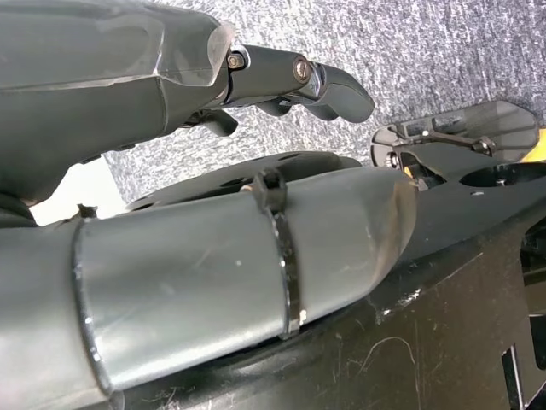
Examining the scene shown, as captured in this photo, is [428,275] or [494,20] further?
[494,20]

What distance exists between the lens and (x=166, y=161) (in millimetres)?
1020

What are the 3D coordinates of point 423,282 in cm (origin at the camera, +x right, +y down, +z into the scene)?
(5.2, 2.7, 12.6)

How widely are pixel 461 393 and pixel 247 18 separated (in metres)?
0.785

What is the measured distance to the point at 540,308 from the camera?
6.60 inches

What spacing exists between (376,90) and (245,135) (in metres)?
0.317

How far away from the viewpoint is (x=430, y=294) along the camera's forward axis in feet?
0.417

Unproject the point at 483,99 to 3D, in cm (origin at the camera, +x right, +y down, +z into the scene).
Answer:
(33.4, -16.7, 57.3)

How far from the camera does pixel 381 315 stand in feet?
0.385

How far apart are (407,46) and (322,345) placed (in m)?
0.628

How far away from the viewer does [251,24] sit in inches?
30.09

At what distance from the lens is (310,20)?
691mm

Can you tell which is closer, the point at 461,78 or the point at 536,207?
the point at 536,207

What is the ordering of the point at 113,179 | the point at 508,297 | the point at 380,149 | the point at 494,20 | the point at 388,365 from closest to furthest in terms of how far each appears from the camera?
the point at 388,365 < the point at 508,297 < the point at 494,20 < the point at 380,149 < the point at 113,179

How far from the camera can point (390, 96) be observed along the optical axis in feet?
2.149

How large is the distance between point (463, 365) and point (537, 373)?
6.2 cm

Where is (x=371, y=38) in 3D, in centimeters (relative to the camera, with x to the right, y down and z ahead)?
(17.4, -29.4, 64.0)

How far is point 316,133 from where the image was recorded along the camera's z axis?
765 millimetres

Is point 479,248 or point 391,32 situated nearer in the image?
point 479,248

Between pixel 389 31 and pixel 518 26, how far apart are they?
0.621ft

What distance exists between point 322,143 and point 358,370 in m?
0.680

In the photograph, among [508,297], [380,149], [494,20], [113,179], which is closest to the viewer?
[508,297]

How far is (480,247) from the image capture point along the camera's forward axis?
0.462 feet
